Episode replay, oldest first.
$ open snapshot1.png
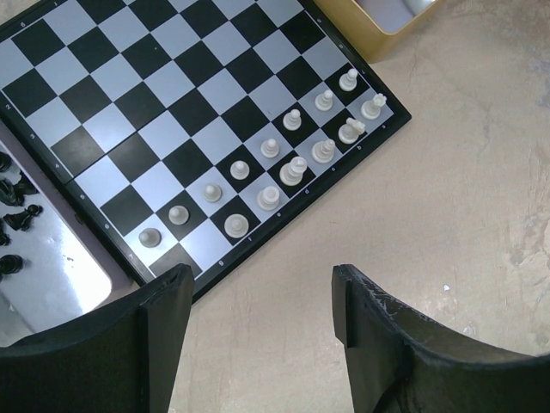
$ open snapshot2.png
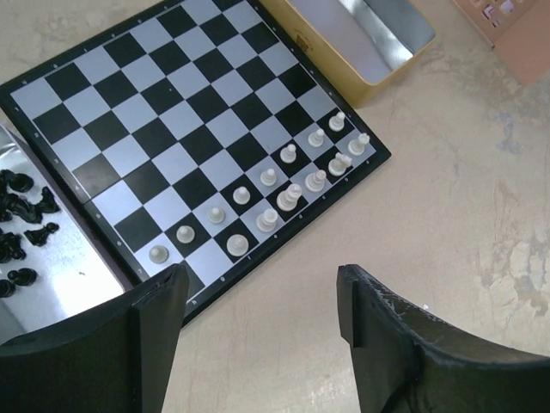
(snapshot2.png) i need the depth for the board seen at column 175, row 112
36.9 centimetres
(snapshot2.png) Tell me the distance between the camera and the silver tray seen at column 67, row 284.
33.2 centimetres
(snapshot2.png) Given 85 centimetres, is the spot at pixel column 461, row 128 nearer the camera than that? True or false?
true
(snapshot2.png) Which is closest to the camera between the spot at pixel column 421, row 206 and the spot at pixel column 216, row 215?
the spot at pixel column 216, row 215
